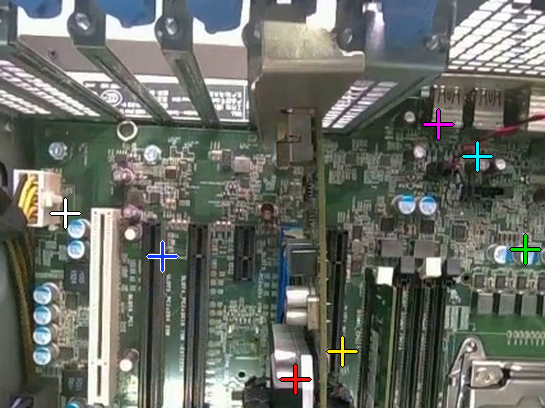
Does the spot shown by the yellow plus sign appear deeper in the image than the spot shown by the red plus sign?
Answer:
Yes.
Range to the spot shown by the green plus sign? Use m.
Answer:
0.224
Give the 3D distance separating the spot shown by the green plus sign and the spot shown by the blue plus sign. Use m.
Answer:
0.163
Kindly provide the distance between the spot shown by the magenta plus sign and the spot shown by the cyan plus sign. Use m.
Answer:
0.030
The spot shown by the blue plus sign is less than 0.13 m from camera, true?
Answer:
No.
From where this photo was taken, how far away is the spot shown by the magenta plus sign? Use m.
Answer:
0.217
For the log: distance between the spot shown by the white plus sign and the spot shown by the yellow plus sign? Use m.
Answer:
0.141
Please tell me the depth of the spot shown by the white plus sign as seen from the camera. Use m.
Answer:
0.225
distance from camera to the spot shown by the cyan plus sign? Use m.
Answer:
0.232
